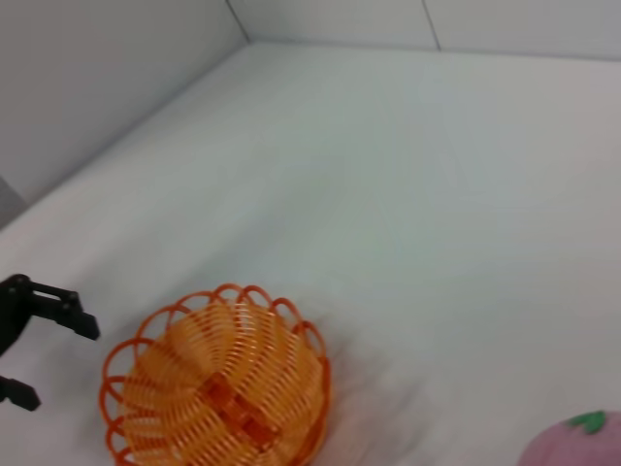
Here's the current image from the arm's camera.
Input: Find the basket. Give the pixel, then the depth in cm.
Output: <225, 388>, 36.6 cm
